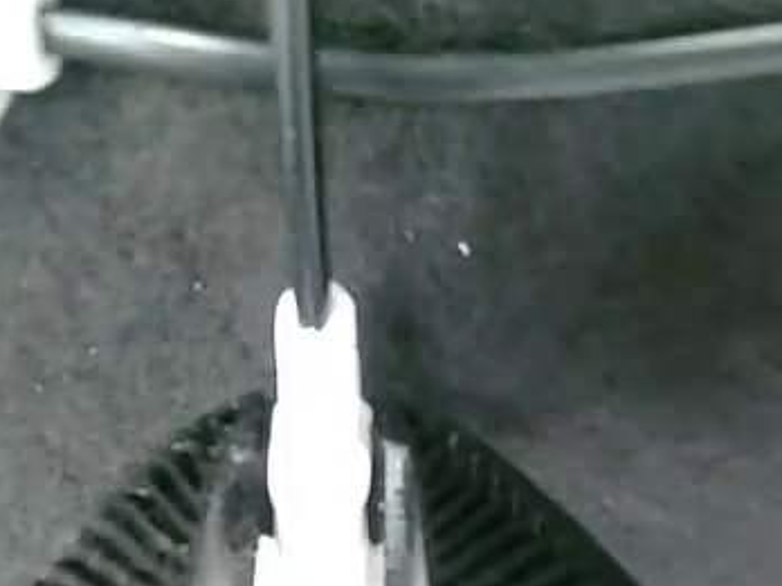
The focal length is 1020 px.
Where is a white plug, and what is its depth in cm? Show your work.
Position in the image: (320, 584)
Opposite edges: (268, 465), (371, 465)
Size in the image = 371 − 268 = 103 px
True size ≈ 1.2 cm
Distance = focal length × true size ÷ size in the image = 1020 × 1.2 ÷ 103 = 11.9 cm
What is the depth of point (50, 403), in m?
0.148
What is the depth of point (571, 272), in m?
0.120
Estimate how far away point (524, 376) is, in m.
0.132
